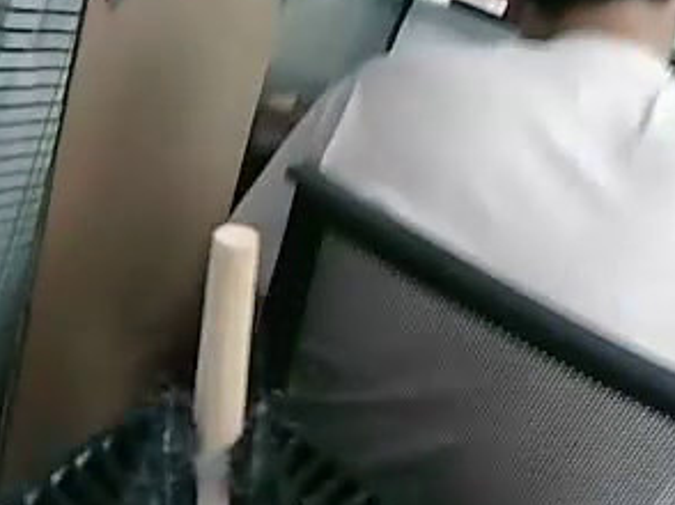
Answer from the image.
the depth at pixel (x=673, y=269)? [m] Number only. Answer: 0.807
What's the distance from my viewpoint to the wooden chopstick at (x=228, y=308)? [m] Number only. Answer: 0.128
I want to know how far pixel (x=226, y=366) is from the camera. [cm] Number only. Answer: 13.0
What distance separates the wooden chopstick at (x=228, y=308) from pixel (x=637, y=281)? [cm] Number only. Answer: 71.7
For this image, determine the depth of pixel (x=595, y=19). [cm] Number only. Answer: 93.5
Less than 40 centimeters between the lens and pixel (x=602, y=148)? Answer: nope
